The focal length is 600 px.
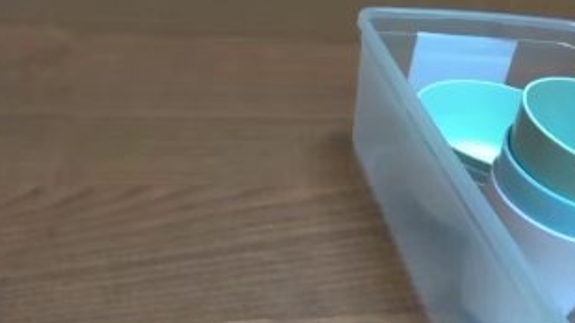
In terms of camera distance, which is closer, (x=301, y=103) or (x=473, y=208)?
(x=473, y=208)

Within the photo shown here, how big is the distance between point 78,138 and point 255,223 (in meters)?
0.15

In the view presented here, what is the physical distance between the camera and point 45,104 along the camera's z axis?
1.541 feet

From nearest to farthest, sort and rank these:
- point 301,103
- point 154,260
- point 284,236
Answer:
point 154,260, point 284,236, point 301,103

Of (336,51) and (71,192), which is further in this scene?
(336,51)

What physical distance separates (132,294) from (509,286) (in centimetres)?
19.3

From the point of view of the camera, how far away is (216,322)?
0.31m

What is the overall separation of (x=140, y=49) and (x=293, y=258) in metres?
0.30

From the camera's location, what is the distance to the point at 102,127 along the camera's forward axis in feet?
1.48

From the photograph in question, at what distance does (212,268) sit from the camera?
0.34 meters

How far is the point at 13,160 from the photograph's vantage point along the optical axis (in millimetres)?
407

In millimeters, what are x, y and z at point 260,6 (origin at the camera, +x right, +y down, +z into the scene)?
(-25, -149, 607)

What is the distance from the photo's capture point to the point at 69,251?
13.36 inches

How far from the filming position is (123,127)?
1.486ft

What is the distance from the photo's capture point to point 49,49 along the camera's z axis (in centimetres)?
54.8

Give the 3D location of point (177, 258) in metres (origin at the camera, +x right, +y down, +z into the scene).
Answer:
(-0.062, 0.056, 0.343)

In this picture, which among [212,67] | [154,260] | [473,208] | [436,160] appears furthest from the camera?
[212,67]

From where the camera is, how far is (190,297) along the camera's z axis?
31.9cm

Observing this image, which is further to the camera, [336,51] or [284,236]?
[336,51]

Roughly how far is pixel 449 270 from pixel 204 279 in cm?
13.3

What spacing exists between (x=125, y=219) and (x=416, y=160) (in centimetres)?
17.6

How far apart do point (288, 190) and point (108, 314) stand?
150 millimetres

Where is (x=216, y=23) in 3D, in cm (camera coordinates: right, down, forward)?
(-6.8, -13.2, 60.8)
